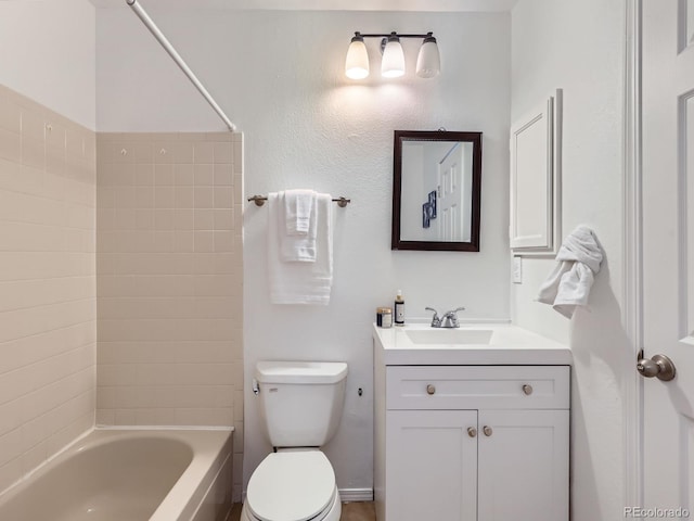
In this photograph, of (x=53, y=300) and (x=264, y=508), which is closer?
(x=264, y=508)

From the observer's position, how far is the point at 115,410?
193cm

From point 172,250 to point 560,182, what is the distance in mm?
1776

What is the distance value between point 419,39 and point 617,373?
1.74m

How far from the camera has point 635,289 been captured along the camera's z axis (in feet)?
3.64

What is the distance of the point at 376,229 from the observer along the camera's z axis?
6.44 feet

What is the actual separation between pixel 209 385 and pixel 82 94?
1.54 metres

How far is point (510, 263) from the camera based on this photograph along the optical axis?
1.97 meters

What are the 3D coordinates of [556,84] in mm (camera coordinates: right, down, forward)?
(840, -705, 1526)

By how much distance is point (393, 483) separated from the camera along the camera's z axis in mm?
1421

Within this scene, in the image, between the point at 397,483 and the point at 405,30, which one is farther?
the point at 405,30

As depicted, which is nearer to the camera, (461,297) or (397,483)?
(397,483)

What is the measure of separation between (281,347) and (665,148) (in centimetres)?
168

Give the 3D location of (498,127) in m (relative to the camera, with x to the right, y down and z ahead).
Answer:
(0.78, -0.68, 1.96)

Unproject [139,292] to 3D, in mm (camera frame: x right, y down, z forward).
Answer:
(-1046, 161, 1922)

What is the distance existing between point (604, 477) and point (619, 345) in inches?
17.7

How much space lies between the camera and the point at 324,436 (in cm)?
178

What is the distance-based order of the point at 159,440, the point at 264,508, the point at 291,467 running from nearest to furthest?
the point at 264,508, the point at 291,467, the point at 159,440

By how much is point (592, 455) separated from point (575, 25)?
5.00 feet

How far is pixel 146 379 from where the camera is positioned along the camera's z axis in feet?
6.33

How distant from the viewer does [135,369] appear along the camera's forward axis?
1927mm

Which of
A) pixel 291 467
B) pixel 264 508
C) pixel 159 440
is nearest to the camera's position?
pixel 264 508

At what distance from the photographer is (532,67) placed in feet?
5.67
